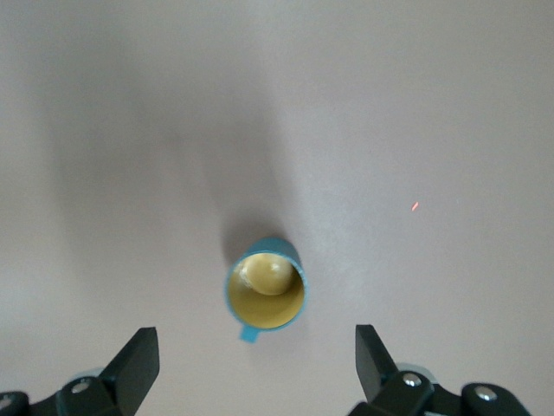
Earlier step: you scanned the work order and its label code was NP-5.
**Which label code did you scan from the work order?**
NP-5

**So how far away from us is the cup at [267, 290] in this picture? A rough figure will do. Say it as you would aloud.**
forty-one centimetres

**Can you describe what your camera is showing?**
A blue cup with a yellow inside sits on a plain pale grey surface, with a tiny reddish mark off to the right and two black gripper fingers at the bottom edge.

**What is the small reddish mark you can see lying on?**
On the pale grey surface.

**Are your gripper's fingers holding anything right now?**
No, your gripper's fingers aren't holding anything.

